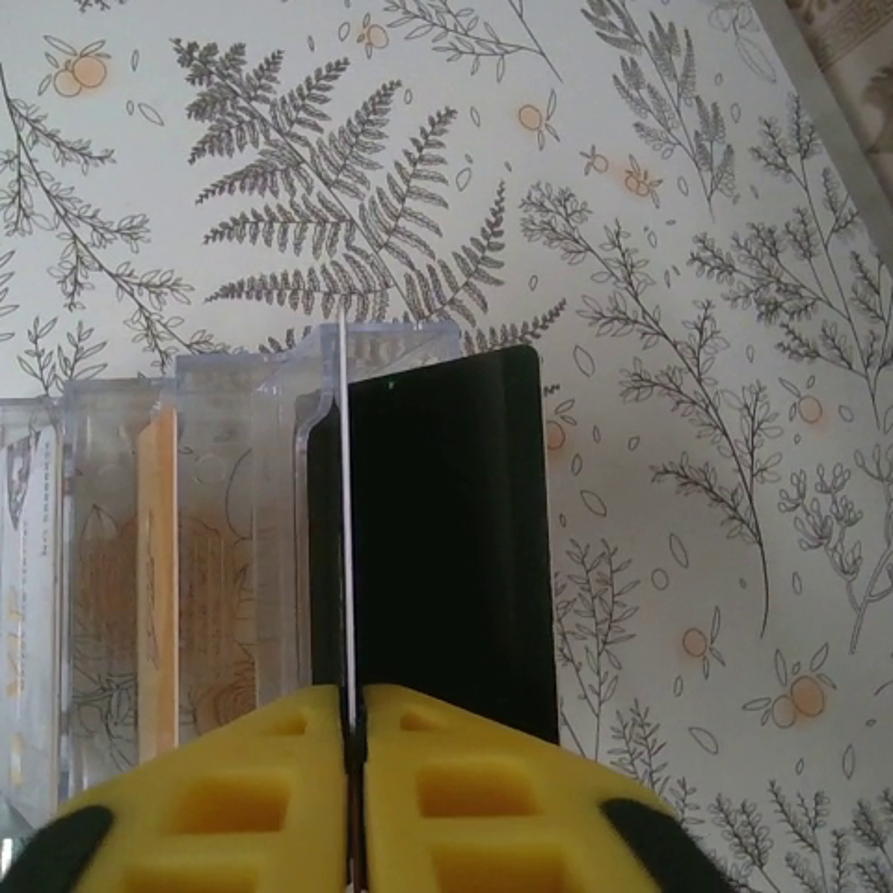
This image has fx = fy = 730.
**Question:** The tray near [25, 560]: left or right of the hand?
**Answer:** Left

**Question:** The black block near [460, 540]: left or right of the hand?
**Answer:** Right

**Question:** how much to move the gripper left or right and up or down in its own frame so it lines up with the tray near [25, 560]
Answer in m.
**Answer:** 0.074 m left; 0.022 m down

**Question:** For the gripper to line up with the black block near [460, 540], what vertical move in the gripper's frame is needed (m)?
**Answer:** 0.011 m up

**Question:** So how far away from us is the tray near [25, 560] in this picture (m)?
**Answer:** Approx. 0.166 m

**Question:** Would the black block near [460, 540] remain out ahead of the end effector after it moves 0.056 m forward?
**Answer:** No

